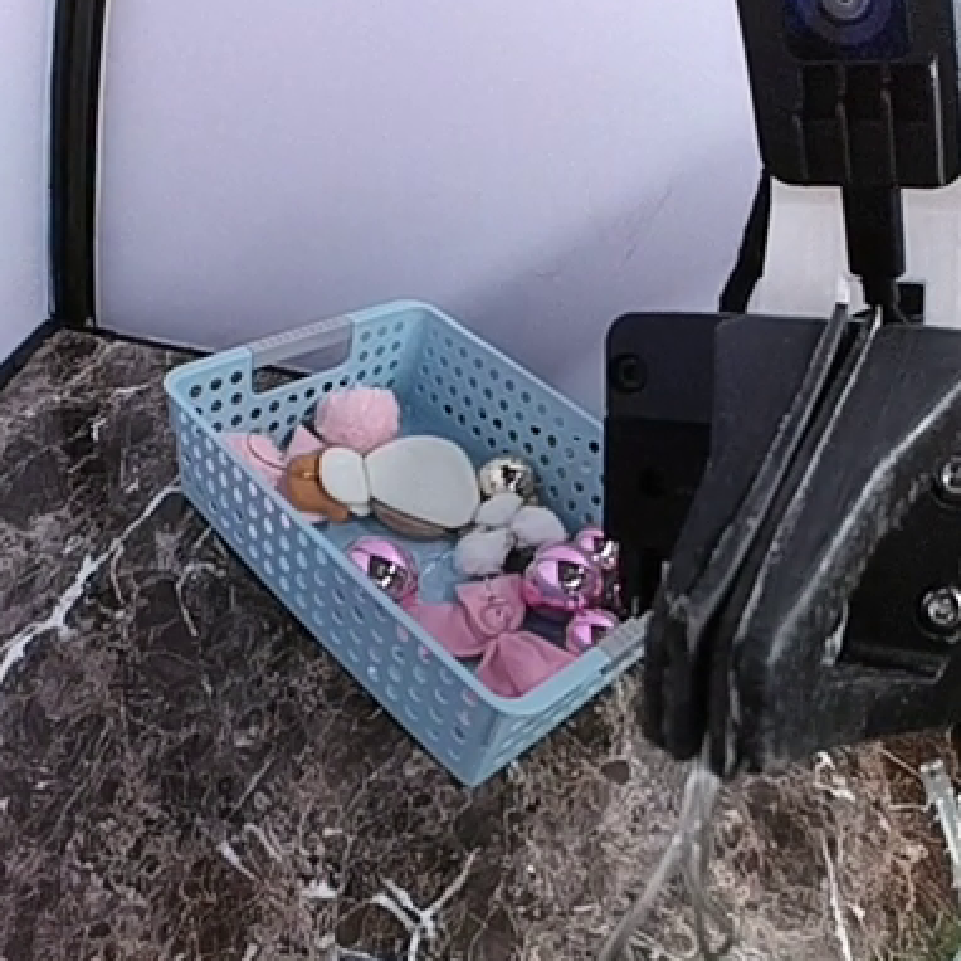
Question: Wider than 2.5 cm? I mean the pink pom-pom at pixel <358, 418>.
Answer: Yes.

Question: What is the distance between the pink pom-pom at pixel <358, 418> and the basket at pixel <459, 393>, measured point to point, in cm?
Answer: 8.1

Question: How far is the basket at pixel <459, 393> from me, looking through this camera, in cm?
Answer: 59.4

